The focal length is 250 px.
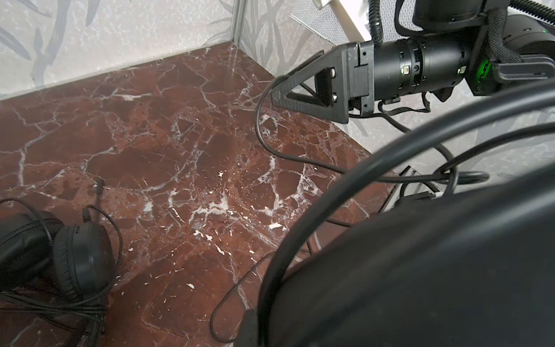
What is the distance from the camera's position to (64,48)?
1.840 ft

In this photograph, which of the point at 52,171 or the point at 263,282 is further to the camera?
the point at 52,171

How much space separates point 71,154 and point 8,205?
0.12 meters

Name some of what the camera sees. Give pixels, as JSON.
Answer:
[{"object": "cord-wrapped small headset", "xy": [37, 257]}]

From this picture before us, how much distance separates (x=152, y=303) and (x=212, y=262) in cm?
10.6

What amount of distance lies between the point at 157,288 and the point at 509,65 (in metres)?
0.49

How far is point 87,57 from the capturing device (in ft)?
1.99

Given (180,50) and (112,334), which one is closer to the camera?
(112,334)

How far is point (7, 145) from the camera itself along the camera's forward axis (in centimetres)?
44.0

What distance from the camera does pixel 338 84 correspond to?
0.799ft

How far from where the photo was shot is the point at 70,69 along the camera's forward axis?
23.31 inches

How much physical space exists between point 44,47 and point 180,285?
56.6 centimetres

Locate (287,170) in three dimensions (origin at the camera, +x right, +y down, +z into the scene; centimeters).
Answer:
(2.2, -0.5, 61.5)

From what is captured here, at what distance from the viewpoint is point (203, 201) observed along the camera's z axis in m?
0.50

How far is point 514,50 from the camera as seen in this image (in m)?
0.24

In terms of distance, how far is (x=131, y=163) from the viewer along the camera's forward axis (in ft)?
1.63

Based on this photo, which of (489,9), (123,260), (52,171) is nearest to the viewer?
(489,9)

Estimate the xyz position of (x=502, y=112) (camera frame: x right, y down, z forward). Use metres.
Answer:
(0.050, -0.013, 0.058)
